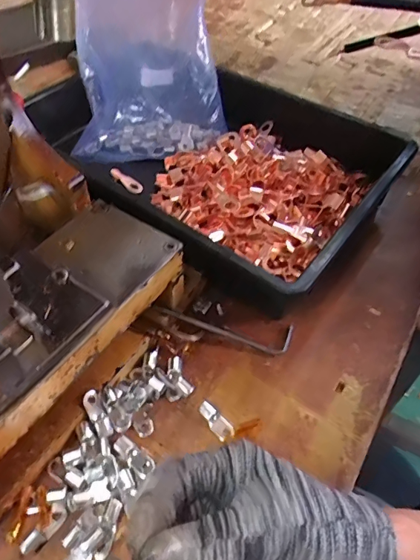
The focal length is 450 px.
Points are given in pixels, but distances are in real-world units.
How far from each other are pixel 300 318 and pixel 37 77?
532mm

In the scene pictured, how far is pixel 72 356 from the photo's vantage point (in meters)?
0.27

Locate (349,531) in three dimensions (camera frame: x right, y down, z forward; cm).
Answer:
(6.4, 11.4, 20.6)

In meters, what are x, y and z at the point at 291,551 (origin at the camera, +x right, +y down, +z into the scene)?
(0.035, 0.117, 0.194)

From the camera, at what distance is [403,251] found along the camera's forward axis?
17.70 inches

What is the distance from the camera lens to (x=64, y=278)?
28.8 centimetres

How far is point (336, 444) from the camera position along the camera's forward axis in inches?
12.59

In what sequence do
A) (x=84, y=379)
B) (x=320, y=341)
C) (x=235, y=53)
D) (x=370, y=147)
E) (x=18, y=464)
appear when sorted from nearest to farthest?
(x=18, y=464) → (x=84, y=379) → (x=320, y=341) → (x=370, y=147) → (x=235, y=53)

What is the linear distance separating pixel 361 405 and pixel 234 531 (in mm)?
180

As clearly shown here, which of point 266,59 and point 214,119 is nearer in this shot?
point 214,119

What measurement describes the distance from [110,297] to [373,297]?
9.40 inches

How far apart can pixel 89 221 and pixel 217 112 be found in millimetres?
269

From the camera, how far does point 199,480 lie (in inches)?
8.82

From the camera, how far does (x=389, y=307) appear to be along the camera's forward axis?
0.40 metres

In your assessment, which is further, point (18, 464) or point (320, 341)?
point (320, 341)

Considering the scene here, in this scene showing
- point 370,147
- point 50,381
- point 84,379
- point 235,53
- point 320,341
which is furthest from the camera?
point 235,53

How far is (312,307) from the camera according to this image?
0.40 m

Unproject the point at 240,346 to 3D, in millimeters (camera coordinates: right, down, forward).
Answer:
(25, 54, 368)

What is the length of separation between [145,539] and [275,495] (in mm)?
62

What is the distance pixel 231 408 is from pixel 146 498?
0.443ft

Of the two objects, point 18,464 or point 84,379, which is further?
point 84,379

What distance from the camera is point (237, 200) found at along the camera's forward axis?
1.434 ft

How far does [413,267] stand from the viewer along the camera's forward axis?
0.44m
